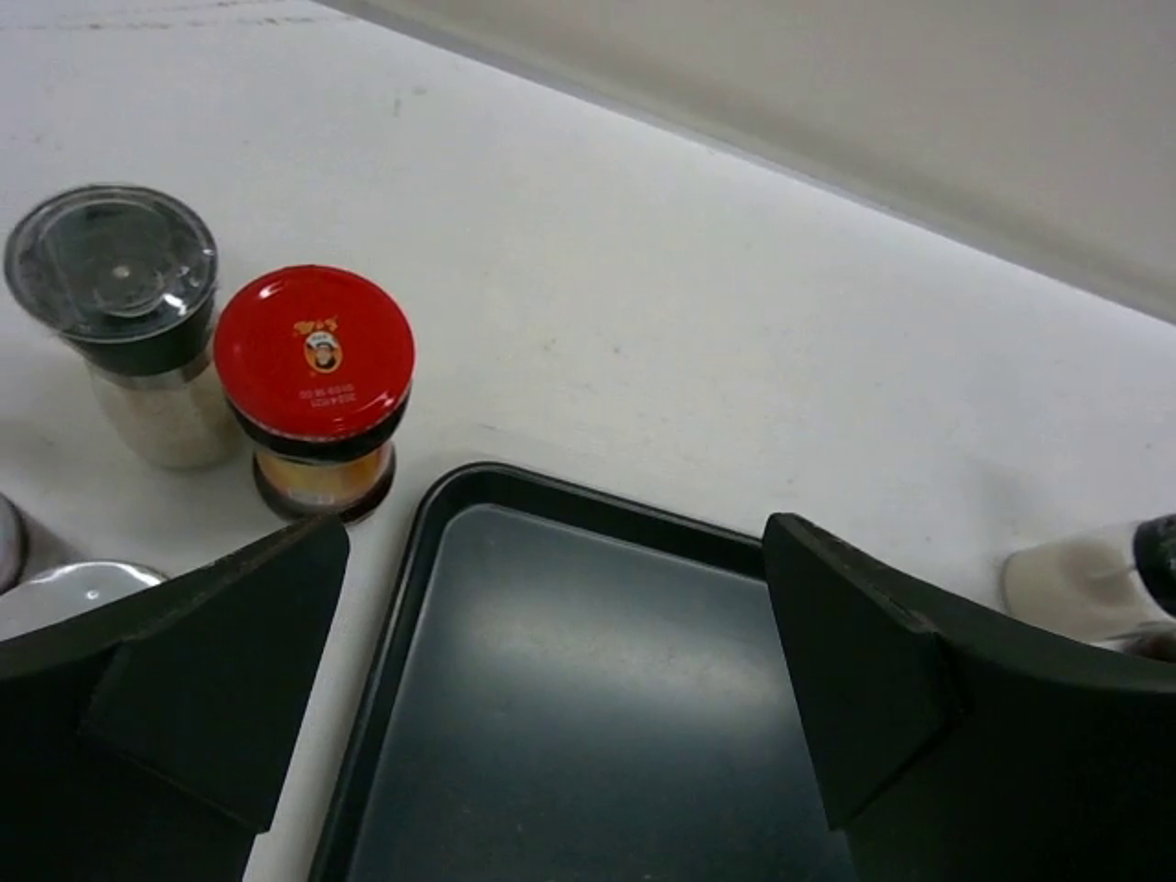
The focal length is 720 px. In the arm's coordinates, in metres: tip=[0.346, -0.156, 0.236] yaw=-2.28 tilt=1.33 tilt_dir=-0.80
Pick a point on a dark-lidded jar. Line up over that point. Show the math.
Dark-lidded jar: at (113, 261)
Spot straight below the gripper: (413, 671)
Offset right in the picture ≈ -0.126 m
Offset up in the picture ≈ 0.110 m
Picture right, in the arm's axes = (cos(yaw), sin(yaw)) = (cos(-2.28), sin(-2.28)) = (-0.651, -0.759)
Picture up, in the arm's axes = (-sin(yaw), cos(yaw)) = (0.759, -0.651)
Move = offset right × picture right + offset up × picture up = -0.126 × (-0.651, -0.759) + 0.110 × (0.759, -0.651) = (0.166, 0.024) m
New position = tip + move = (0.346, -0.156) + (0.166, 0.024) = (0.512, -0.132) m
Distance to move = √(0.166² + 0.024²) = 0.168 m
Lined up before the move (within 0.02 m)? 0.168 ≥ 0.02, so no
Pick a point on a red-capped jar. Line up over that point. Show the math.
Red-capped jar: at (313, 348)
Spot straight below the gripper: (413, 671)
Offset right in the picture ≈ -0.059 m
Offset up in the picture ≈ 0.087 m
Picture right, in the arm's axes = (cos(yaw), sin(yaw)) = (cos(-2.28), sin(-2.28)) = (-0.651, -0.759)
Picture up, in the arm's axes = (-sin(yaw), cos(yaw)) = (0.759, -0.651)
Move = offset right × picture right + offset up × picture up = -0.059 × (-0.651, -0.759) + 0.087 × (0.759, -0.651) = (0.104, -0.012) m
New position = tip + move = (0.346, -0.156) + (0.104, -0.012) = (0.450, -0.168) m
Distance to move = √(0.104² + (-0.012)²) = 0.105 m
Lined up before the move (within 0.02 m)? 0.105 ≥ 0.02, so no
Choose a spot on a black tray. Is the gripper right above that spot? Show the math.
Black tray: at (577, 708)
Spot straight below the gripper: (413, 671)
Offset right in the picture ≈ 0.082 m
Offset up in the picture ≈ -0.014 m
Picture right, in the arm's axes = (cos(yaw), sin(yaw)) = (cos(-2.28), sin(-2.28)) = (-0.651, -0.759)
Picture up, in the arm's axes = (-sin(yaw), cos(yaw)) = (0.759, -0.651)
Move = offset right × picture right + offset up × picture up = 0.082 × (-0.651, -0.759) + (-0.014) × (0.759, -0.651) = (-0.064, -0.053) m
New position = tip + move = (0.346, -0.156) + (-0.064, -0.053) = (0.282, -0.209) m
Distance to move = √((-0.064)² + (-0.053)²) = 0.083 m
Lined up (within 0.02 m)? 0.083 ≥ 0.02, so no
